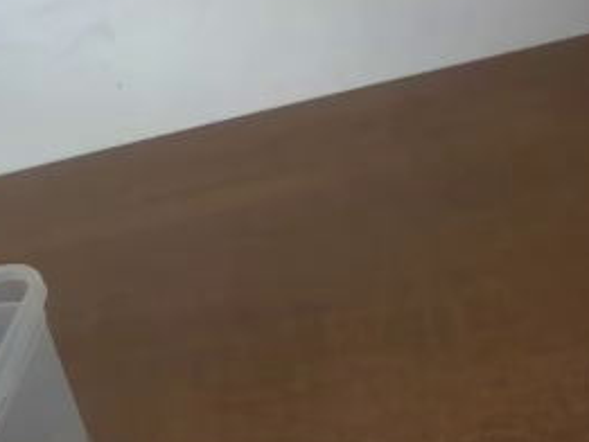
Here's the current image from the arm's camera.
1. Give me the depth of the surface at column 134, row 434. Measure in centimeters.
Maybe 33.3 cm.
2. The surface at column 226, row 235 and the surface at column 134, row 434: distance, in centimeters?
That's roughly 16.4 cm.
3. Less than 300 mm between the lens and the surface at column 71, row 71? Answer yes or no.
No.
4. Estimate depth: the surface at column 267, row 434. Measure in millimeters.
322 mm, roughly.
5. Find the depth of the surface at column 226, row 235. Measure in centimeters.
Estimated at 46.5 cm.
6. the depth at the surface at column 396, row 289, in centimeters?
39.4 cm.
